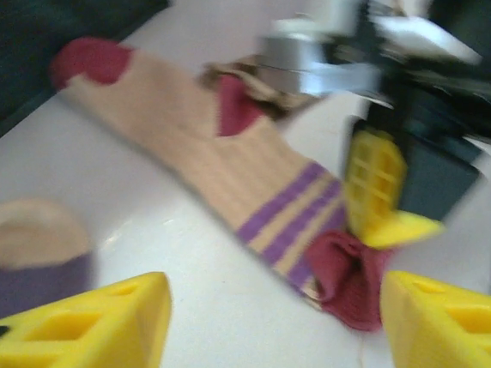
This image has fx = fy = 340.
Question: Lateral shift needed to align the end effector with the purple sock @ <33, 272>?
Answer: About 12.3 centimeters left, I think.

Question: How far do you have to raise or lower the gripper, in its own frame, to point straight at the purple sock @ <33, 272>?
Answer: It's 5.2 centimeters down.

